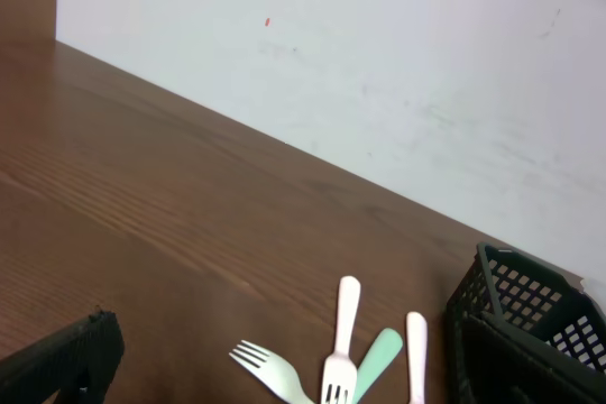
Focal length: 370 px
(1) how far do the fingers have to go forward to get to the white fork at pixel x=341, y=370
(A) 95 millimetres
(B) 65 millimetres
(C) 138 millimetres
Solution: C
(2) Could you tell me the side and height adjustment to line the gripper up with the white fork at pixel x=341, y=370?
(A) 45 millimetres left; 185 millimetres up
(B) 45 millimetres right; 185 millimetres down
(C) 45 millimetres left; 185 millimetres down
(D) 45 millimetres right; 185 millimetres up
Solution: B
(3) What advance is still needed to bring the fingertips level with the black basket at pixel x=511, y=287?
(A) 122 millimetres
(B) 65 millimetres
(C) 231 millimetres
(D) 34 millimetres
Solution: C
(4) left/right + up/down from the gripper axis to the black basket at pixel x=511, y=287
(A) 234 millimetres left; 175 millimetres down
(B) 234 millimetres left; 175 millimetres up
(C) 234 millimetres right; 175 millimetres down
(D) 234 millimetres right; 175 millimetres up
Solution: C
